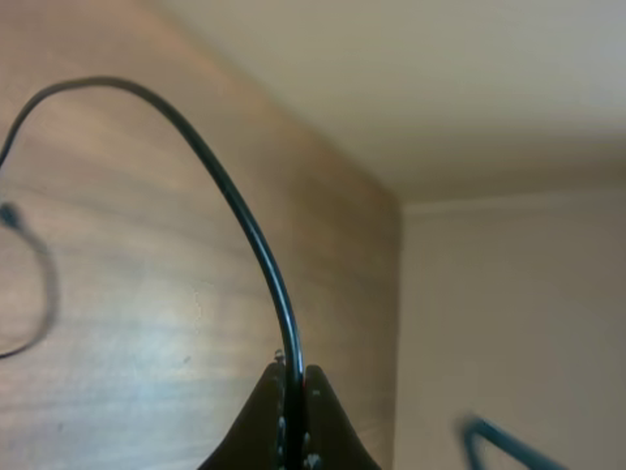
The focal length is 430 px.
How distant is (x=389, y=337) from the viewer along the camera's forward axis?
36.03 inches

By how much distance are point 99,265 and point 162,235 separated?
75mm

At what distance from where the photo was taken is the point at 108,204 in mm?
387

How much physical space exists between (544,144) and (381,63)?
0.35 meters

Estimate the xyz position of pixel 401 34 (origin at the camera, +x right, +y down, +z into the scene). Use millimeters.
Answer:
(97, -222, 472)

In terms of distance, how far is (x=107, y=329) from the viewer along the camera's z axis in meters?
0.38

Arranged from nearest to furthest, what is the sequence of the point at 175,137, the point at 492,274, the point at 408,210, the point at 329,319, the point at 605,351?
the point at 175,137 < the point at 329,319 < the point at 605,351 < the point at 492,274 < the point at 408,210

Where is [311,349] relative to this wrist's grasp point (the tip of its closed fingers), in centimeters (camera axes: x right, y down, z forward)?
(0.1, 14.4, 56.4)

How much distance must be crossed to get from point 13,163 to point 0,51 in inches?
3.41

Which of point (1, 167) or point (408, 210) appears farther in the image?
point (408, 210)

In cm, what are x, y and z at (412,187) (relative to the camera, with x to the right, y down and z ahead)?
(21.8, -10.4, 93.7)

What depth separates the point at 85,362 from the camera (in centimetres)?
36.1

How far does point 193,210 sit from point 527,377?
70.8 cm

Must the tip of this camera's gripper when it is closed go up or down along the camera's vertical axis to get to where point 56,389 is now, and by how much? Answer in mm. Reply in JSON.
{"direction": "down", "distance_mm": 94}

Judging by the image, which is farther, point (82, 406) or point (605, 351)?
point (605, 351)

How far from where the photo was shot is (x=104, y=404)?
374 mm

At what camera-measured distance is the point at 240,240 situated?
0.54 meters

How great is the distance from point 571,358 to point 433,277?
29.7 centimetres

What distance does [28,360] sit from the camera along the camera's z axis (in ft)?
1.06

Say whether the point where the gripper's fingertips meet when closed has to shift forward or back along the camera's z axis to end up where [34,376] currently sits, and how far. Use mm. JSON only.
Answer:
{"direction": "forward", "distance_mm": 230}

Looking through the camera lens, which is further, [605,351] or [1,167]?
[605,351]

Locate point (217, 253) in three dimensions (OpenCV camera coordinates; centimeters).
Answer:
(-11.4, 2.2, 50.1)

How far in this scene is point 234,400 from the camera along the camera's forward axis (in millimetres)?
513

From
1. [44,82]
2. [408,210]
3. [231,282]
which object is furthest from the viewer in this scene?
[408,210]

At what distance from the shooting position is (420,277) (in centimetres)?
96.8

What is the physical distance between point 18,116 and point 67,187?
6.5 centimetres

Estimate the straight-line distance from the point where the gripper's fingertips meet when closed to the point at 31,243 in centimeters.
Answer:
32.3
